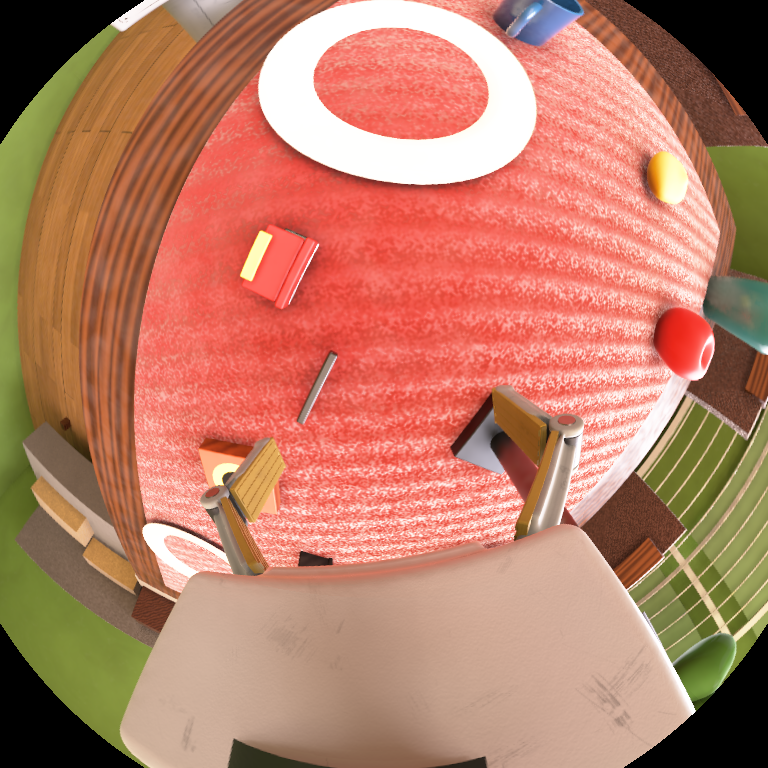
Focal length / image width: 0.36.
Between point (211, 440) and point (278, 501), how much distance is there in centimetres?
11.1

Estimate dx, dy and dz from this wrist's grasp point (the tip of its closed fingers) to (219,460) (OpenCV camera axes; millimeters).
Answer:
(-180, 54, 84)

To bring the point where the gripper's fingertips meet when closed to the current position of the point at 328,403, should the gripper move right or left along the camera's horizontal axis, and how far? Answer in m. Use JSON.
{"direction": "left", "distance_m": 0.053}

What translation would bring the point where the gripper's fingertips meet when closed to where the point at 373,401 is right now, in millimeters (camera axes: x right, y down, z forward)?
(-10, -13, 92)

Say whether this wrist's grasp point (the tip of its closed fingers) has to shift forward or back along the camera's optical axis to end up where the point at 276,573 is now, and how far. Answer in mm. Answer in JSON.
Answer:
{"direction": "back", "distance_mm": 118}

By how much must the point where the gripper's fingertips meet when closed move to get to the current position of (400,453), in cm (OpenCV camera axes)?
(1.9, 4.6, 12.2)

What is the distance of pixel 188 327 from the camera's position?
21.4 cm

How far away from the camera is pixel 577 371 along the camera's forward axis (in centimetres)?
26.9

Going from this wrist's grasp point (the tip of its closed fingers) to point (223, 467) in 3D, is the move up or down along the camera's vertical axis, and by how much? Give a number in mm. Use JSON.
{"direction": "down", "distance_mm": 63}

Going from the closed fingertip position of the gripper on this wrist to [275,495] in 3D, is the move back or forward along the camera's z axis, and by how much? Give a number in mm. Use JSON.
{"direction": "forward", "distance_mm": 113}

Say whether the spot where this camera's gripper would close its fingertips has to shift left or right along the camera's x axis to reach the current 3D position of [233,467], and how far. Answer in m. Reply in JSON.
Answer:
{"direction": "left", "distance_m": 0.165}

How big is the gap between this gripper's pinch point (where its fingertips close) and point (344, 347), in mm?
98

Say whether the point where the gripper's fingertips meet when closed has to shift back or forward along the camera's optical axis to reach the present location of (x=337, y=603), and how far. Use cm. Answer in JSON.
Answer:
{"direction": "back", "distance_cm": 13.2}

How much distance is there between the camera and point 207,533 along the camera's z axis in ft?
1.132

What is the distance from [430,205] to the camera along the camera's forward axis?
191 millimetres

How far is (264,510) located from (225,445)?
0.096m

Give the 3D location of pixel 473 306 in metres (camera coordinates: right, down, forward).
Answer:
(0.081, -0.070, 0.230)

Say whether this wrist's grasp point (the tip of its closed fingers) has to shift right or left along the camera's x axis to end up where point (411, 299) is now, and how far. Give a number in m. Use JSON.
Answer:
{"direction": "right", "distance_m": 0.024}

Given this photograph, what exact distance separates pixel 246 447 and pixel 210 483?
0.249 feet

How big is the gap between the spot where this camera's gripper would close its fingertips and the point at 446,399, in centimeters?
11.7
